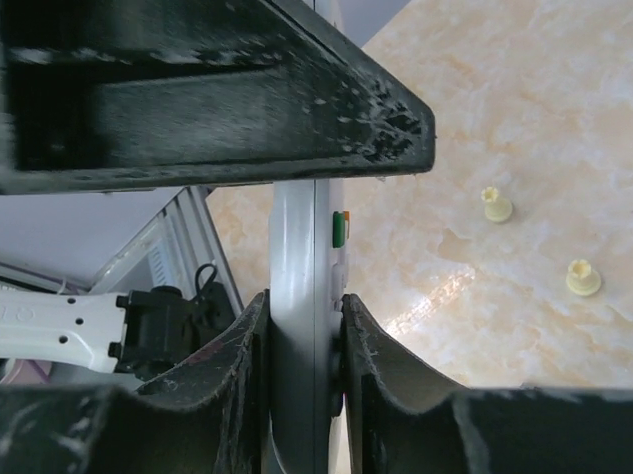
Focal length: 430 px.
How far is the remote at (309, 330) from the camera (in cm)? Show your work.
Actual size ≈ 1.8 cm
Edges: (271, 330), (339, 330)
Size in the image = 339 − 271 = 68 px
Depth = focal length × actual size ÷ size in the image = 430 × 1.8 ÷ 68 = 11.4 cm
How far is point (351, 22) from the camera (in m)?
0.60
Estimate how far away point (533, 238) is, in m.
0.38
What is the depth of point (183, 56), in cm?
8.2
